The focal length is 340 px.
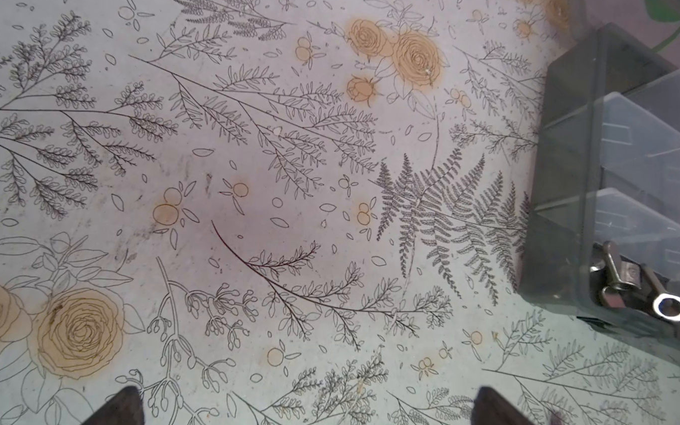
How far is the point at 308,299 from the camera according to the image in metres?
0.20

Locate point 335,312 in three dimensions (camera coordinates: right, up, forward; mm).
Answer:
(-4, -56, 202)

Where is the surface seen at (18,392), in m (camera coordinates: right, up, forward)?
(-0.147, -0.077, 0.141)

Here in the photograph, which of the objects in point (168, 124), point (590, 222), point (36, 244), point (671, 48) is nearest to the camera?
point (36, 244)

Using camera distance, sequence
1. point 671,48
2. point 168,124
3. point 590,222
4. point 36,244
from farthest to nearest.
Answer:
point 671,48 > point 590,222 > point 168,124 > point 36,244

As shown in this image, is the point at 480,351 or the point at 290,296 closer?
the point at 290,296

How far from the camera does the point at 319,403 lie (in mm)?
190

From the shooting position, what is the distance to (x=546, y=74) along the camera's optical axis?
12.15 inches

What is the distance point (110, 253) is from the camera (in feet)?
0.54

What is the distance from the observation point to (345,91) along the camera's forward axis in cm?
23.2

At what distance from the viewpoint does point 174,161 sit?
0.600 feet

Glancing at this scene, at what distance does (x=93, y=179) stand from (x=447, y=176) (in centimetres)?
22.2

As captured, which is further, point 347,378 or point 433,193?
point 433,193

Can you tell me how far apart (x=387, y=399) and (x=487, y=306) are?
0.303 ft

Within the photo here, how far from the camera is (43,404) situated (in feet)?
0.47

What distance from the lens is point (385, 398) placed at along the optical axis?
8.03 inches

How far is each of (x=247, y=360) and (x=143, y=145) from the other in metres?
0.12

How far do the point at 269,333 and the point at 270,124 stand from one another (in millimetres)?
117

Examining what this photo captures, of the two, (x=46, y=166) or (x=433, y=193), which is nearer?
(x=46, y=166)

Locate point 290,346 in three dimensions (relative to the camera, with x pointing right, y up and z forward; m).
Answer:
(-0.029, -0.071, 0.189)

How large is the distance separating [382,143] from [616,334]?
0.20 meters

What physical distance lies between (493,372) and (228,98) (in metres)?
0.24

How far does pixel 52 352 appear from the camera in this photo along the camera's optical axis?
0.15 meters
